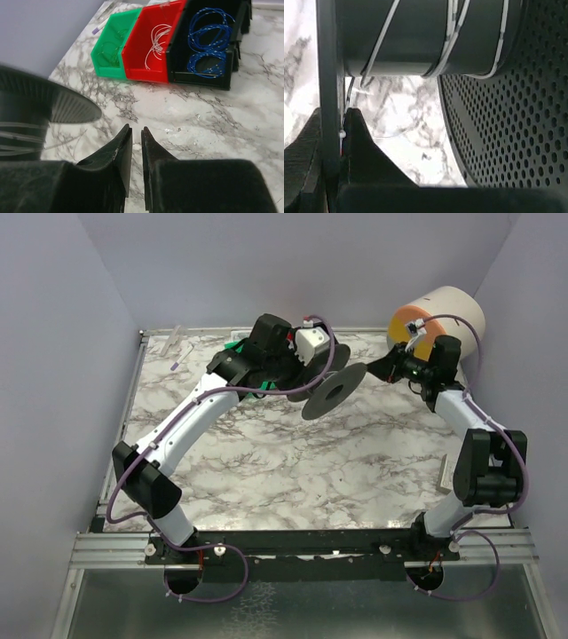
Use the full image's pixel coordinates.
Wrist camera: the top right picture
- What's the depth of the spot at [494, 42] in this frame?
(A) 14.9 centimeters
(B) 23.0 centimeters
(C) 9.7 centimeters
- (A)
- Estimate depth: the spot at [371, 148].
(A) 10.3 centimeters
(B) 19.3 centimeters
- (A)
- Not the pixel distance, the real one: how far is the spot at [536, 173] from the spot at [494, 42]?
(A) 4.8 centimeters
(B) 2.9 centimeters
- (A)
- Is the distance from the camera to the spot at [291, 42] smaller than the distance from the camera to the spot at [561, 141]?
(A) No
(B) Yes
- (A)
- Give me the depth of the spot at [553, 12].
(A) 19.4 centimeters
(B) 13.1 centimeters
- (B)
